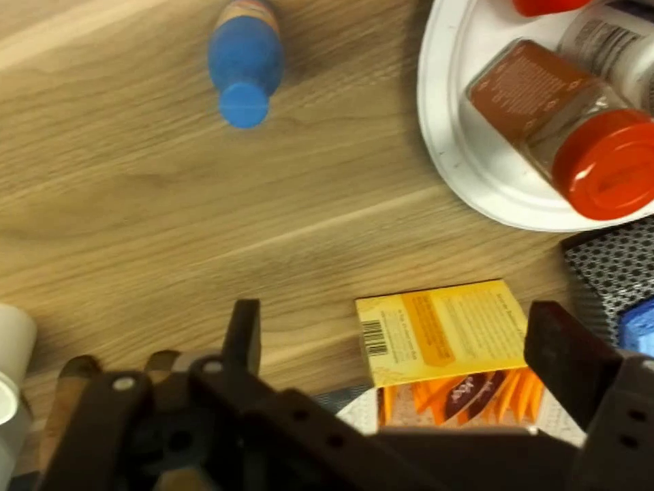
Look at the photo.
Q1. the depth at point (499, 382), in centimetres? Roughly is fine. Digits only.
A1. 33

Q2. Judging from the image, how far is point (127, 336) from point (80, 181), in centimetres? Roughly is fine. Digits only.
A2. 13

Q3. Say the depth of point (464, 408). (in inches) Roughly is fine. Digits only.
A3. 13

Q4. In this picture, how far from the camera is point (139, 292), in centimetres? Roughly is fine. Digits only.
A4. 35

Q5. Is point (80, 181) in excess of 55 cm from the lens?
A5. No

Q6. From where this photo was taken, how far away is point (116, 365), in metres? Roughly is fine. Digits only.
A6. 0.39

